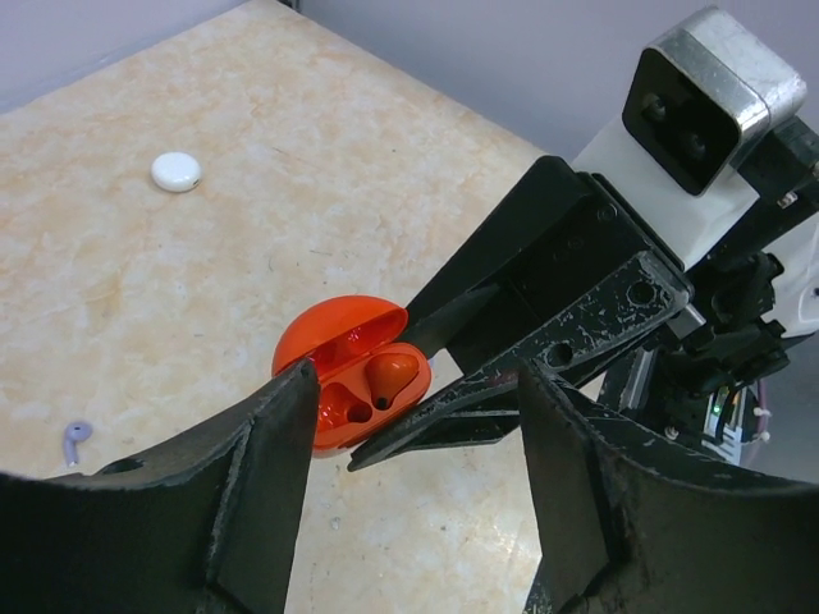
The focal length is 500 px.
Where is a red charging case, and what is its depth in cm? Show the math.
Position in the image: (374, 377)
Endpoints: (318, 303), (383, 425)
Span in the image = √((383 − 318)² + (425 − 303)²) = 138 px
Physical span ≈ 4.3 cm
Distance from the camera = focal length × physical span ÷ span in the image = 500 × 4.3 ÷ 138 = 15.6 cm
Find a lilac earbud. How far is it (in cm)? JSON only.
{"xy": [78, 431], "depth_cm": 37.8}
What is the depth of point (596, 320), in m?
0.163
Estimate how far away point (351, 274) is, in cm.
53.4
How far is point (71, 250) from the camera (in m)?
0.468
